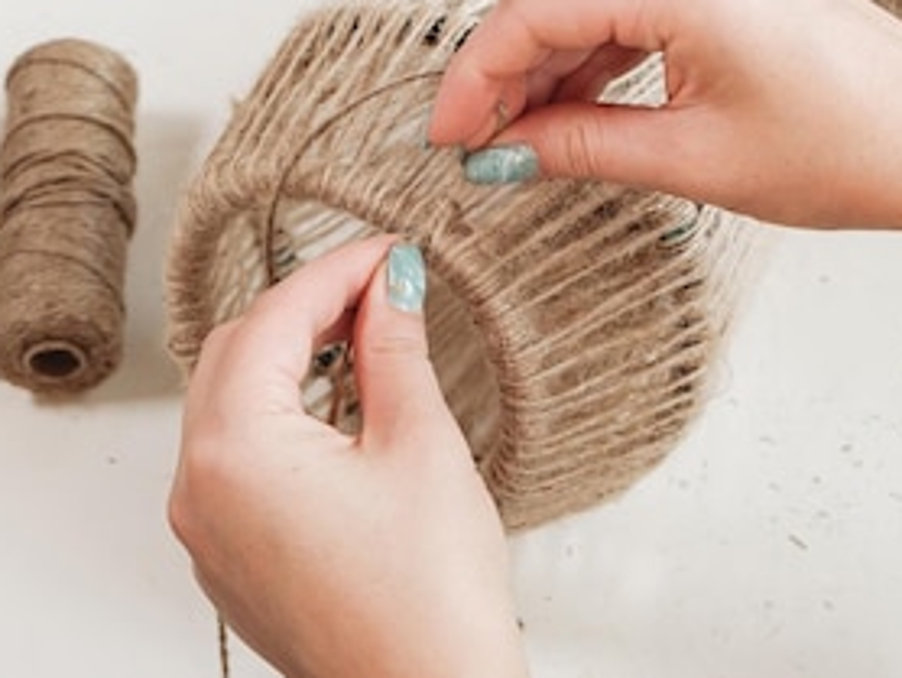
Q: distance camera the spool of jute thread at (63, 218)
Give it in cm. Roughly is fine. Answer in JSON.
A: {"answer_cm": 100}
